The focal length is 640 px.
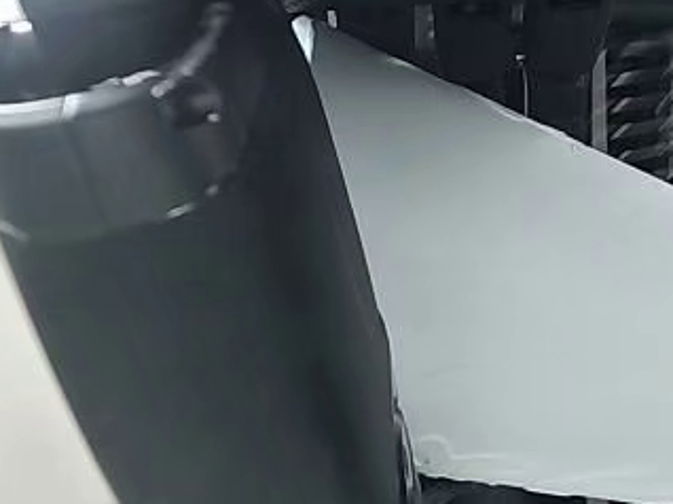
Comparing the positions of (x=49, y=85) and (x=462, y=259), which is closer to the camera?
(x=49, y=85)

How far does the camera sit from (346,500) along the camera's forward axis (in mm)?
75

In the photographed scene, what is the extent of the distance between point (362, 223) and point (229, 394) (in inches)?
1.77

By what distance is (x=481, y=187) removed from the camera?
106mm

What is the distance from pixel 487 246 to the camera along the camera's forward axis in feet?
0.347

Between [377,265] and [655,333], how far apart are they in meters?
0.057

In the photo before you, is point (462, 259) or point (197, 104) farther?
point (462, 259)

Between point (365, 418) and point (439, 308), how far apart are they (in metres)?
0.036

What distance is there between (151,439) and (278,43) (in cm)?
4.1

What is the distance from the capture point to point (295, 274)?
62 mm

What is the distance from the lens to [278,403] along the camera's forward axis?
0.216ft

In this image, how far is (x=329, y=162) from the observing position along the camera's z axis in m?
0.072

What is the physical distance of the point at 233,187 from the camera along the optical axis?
5.5 centimetres

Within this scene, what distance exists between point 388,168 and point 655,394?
0.227 ft

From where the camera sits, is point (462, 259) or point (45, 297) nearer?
point (45, 297)

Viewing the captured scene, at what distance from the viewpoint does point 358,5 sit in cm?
10.6

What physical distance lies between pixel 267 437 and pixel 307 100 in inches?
1.41

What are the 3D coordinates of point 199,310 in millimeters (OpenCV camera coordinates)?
(-12, 5, 59)

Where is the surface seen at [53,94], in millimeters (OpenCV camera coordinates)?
(-25, -14, 58)

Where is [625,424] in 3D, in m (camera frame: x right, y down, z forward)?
(0.055, 0.033, 0.122)

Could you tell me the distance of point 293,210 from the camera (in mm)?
60
